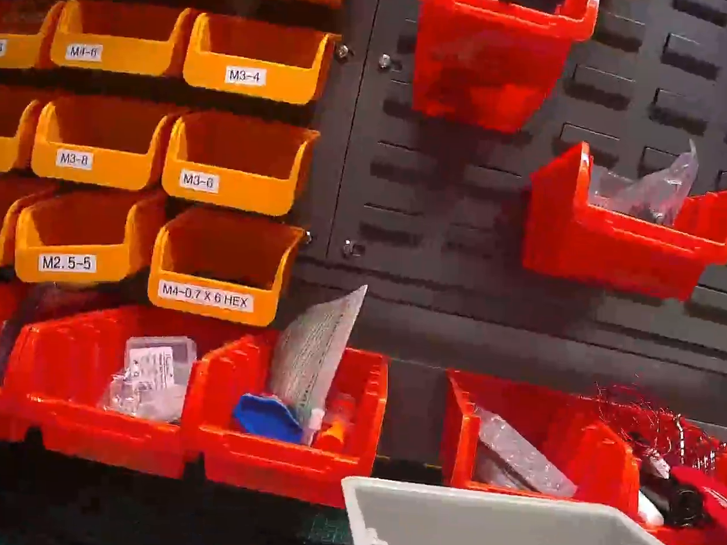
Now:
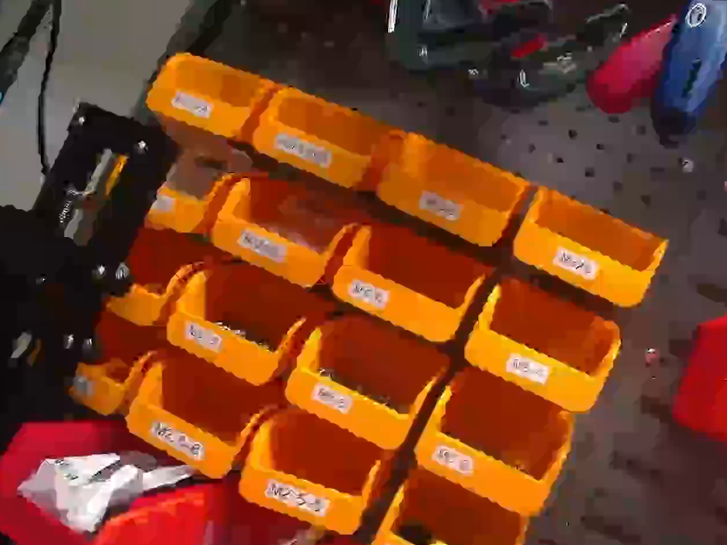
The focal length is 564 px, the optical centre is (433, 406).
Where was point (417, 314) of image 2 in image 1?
[131, 55]
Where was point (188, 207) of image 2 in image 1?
out of view
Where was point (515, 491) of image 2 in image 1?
[263, 195]
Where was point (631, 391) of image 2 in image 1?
[373, 98]
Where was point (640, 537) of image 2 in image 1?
[417, 235]
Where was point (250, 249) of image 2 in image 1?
out of view
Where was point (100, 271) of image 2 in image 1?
out of view
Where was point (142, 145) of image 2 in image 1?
out of view
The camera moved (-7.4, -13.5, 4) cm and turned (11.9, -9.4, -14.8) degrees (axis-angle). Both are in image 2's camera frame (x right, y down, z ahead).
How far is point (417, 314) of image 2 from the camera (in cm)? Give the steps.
In image 1: (131, 55)
Lens distortion: too large to triangulate
Depth by eye ≈ 37.4 cm
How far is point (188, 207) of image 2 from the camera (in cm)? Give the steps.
In image 1: out of view, so can't triangulate
Depth by eye ≈ 39.7 cm
